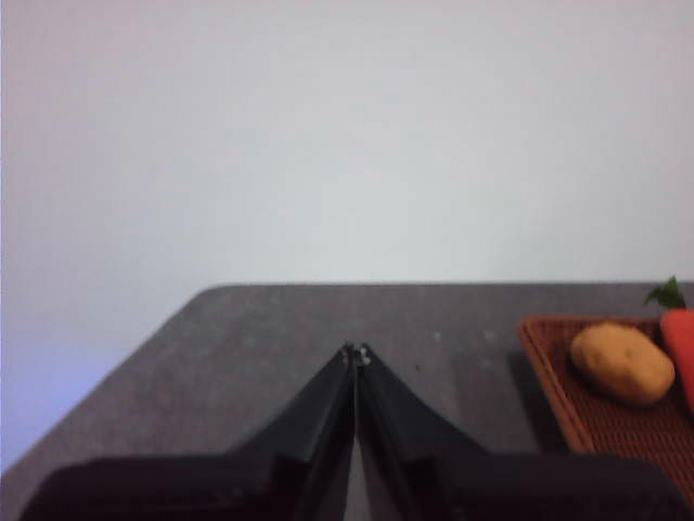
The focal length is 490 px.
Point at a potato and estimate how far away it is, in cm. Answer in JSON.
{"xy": [618, 358], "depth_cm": 43.0}
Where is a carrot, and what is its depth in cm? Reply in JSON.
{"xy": [678, 320], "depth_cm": 46.5}
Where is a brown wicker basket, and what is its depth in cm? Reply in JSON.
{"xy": [656, 433], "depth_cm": 40.6}
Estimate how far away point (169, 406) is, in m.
0.49
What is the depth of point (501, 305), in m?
0.71
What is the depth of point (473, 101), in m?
0.71
